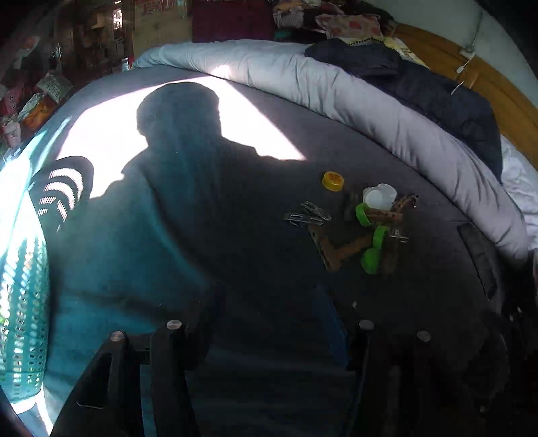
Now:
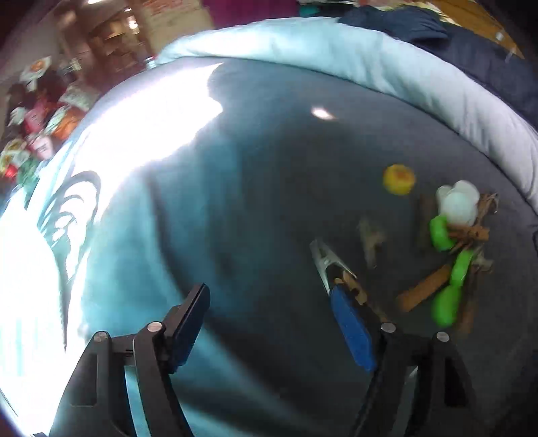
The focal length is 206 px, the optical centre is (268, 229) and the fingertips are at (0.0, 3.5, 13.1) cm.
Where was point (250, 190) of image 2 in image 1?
[227, 181]
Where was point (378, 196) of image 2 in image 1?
[317, 190]
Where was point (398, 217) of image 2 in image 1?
[331, 204]
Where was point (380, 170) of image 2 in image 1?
[319, 174]
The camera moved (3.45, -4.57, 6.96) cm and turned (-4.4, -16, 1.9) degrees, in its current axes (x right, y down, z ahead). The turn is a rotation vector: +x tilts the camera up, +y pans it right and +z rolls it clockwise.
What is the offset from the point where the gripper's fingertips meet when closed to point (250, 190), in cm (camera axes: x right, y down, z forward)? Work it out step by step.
Match in image 1: (227, 181)
Lens distortion: small
With the camera's turn undone = (227, 181) rotated by (4.4, 16, -1.9) degrees = (283, 165)
Disparity in x = 283 - 250 = 33 px
Pixels from centre = 283 - 268 = 15 px
Depth = (focal length * move right - pixels from centre * move ahead) / disparity = (206 * 3.45 - 15 * 6.96) / 33 = (710.7 - 104.4) / 33 = 606.3 / 33 = 18.4 cm
Right of the camera = (x - centre x) * depth / focal length = (250 - 268) * 18.4 / 206 = -1.6 cm
Down from the camera = (y - centre y) * depth / focal length = (190 - 229) * 18.4 / 206 = -3.5 cm
Offset = (right, down, depth) - fingertips = (-1.6, -3.5, 18.4) - (0.0, 3.5, 13.1) = (-1.6, -7.0, 5.3) cm
If I closed now, would that point be between the fingertips? no
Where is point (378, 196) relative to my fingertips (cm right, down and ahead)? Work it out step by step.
Match in image 1: (317, 190)
Lens distortion: noticeable, but triangulation still works here
With the camera's turn undone = (317, 190) rotated by (4.4, 16, -1.9) degrees = (384, 165)
Disparity in y = 165 - 196 = -31 px
Pixels from centre = 165 - 229 = -64 px
Depth = (focal length * move down - pixels from centre * move ahead) / disparity = (206 * (-4.57) - (-64) * 6.96) / (-31) = (-941.42 - (-445.44)) / (-31) = -495.98 / (-31) = 16.0 cm
Right of the camera: about 9.6 cm
Down from the camera: about -2.9 cm
Offset = (right, down, depth) - fingertips = (9.6, -2.9, 16.0) - (0.0, 3.5, 13.1) = (9.6, -6.4, 2.9) cm
If I closed now, would that point be between the fingertips? no
